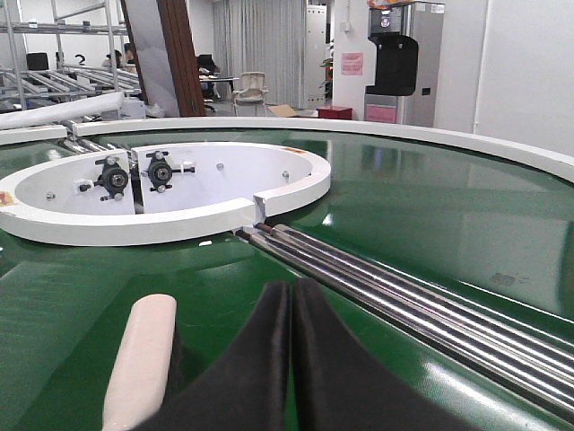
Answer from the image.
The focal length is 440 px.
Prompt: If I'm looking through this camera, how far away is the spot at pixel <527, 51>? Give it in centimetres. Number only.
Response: 308.9

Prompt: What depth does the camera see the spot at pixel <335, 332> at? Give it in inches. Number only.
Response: 3.5

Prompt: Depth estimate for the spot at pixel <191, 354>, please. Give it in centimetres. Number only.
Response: 40.5

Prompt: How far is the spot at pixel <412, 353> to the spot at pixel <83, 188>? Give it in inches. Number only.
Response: 33.1

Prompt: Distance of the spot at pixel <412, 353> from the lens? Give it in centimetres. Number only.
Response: 40.5

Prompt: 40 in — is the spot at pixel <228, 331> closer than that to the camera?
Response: Yes.

